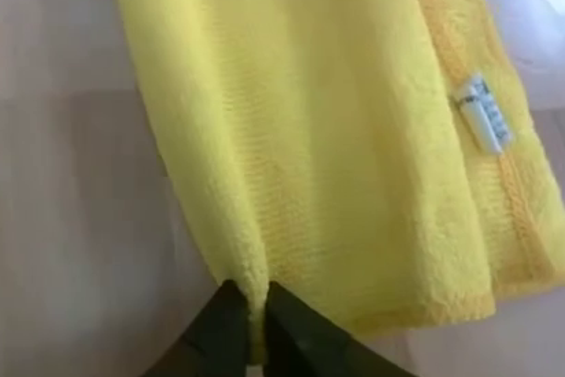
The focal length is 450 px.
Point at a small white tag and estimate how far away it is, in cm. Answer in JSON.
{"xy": [476, 103], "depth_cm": 12.0}
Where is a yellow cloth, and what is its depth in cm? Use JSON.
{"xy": [351, 203], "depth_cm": 11.6}
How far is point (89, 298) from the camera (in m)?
0.107
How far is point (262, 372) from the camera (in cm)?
10.6
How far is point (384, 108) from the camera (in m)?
0.117
